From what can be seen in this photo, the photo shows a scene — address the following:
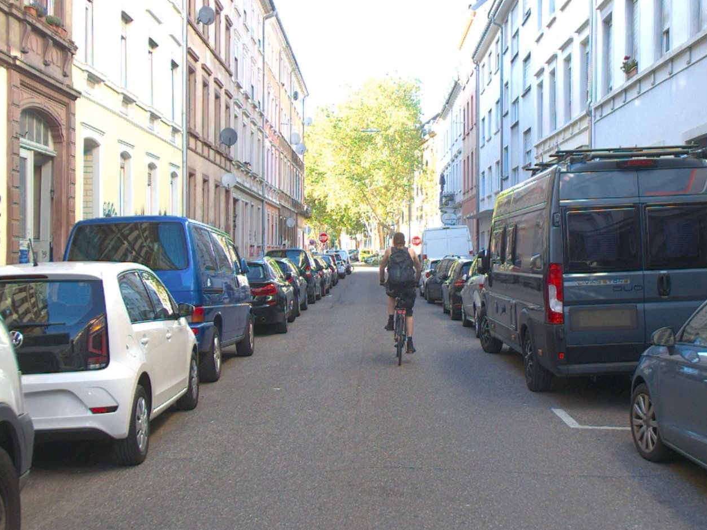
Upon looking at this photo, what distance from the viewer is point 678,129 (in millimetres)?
17366

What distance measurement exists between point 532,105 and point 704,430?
28.4 m

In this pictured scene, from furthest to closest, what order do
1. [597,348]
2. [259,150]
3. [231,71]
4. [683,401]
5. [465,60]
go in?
[465,60], [259,150], [231,71], [597,348], [683,401]

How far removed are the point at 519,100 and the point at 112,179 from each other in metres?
19.6

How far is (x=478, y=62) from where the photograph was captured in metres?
49.4

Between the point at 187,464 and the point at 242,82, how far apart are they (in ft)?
121

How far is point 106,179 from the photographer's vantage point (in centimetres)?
2080

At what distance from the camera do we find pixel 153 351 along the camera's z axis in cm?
729

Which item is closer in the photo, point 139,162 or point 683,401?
point 683,401

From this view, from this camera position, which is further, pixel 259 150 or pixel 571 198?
pixel 259 150

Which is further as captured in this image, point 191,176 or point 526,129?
point 526,129

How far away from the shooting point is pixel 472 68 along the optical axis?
5358cm

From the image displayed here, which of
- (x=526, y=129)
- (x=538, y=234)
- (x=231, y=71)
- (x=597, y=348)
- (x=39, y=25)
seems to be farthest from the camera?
(x=231, y=71)

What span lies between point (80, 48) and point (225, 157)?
18567mm

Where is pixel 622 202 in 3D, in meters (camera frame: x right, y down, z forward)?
(2.77, -0.62, 9.34)

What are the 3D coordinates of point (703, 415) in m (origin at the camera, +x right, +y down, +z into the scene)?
(2.30, 0.94, 5.95)

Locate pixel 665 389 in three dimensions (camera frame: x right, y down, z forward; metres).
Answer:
(2.35, 0.90, 6.83)

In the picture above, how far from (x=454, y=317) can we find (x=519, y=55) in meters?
17.2

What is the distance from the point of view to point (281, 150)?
60.3m

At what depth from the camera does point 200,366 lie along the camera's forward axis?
9532 mm

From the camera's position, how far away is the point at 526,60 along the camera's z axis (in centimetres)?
3513

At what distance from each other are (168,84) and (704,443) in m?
23.4

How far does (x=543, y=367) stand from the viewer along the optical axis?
1026 centimetres
